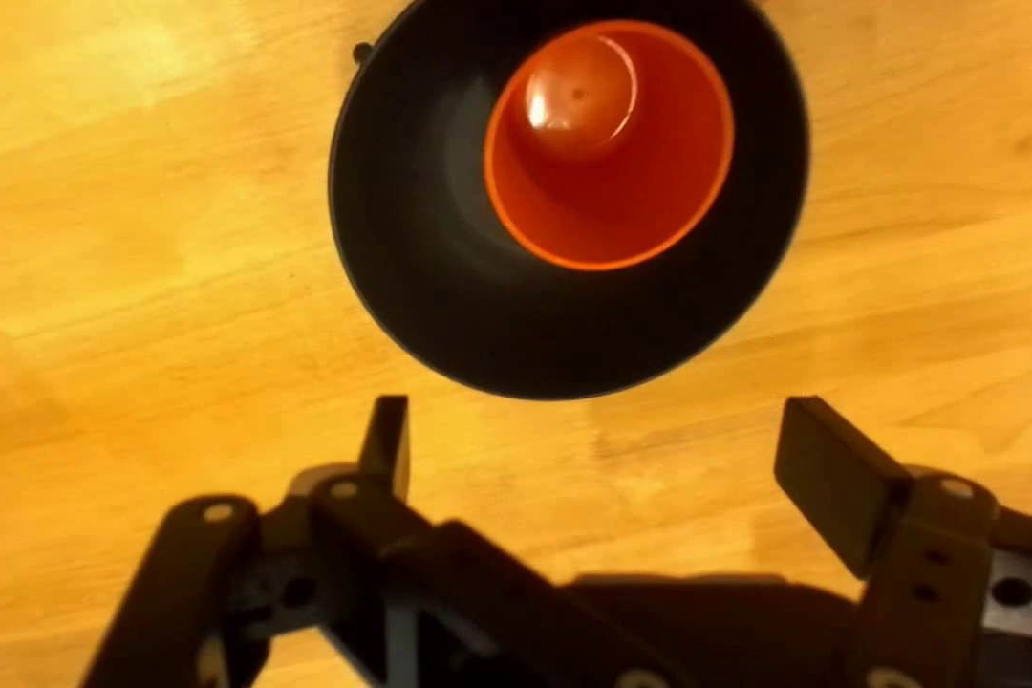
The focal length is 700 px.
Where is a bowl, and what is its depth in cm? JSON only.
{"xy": [540, 334], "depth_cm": 32.9}
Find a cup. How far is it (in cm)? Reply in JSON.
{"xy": [618, 192], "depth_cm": 28.9}
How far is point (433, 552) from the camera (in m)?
0.092
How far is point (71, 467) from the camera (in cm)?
42.3
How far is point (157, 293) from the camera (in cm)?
35.8
